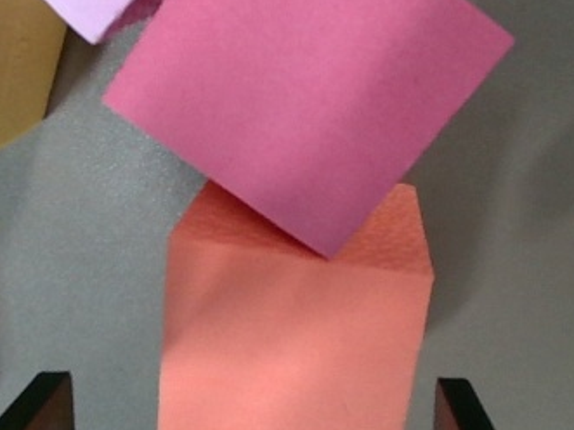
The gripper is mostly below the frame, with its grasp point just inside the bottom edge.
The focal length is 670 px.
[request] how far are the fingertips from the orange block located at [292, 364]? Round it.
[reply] That's about 0.02 m.
